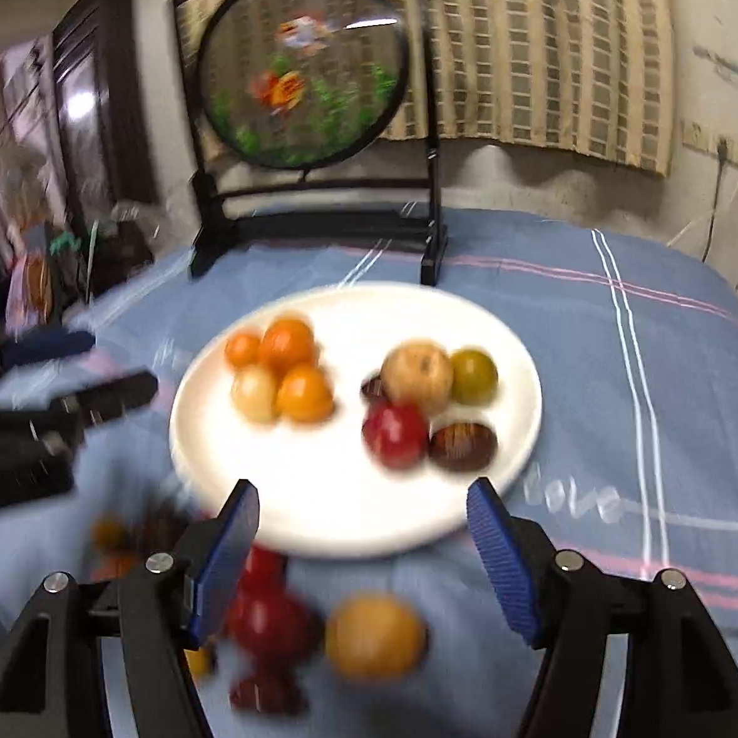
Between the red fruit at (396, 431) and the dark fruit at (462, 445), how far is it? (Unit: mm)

About 39 mm, straight-line.

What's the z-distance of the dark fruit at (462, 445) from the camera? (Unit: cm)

Around 20.9 cm.

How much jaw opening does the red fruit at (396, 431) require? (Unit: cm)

The red fruit at (396, 431): about 3.8 cm.

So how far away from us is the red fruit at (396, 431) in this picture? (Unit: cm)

It's about 21.0 cm away.

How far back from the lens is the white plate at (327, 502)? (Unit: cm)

The white plate at (327, 502) sits about 21.9 cm away.

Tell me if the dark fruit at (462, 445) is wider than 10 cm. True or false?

False.

